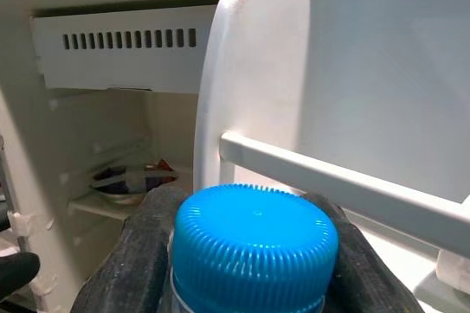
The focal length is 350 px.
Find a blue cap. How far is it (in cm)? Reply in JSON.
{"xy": [255, 250], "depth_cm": 5.8}
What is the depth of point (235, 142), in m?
0.17
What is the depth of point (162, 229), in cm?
7.3
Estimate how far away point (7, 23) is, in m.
0.49
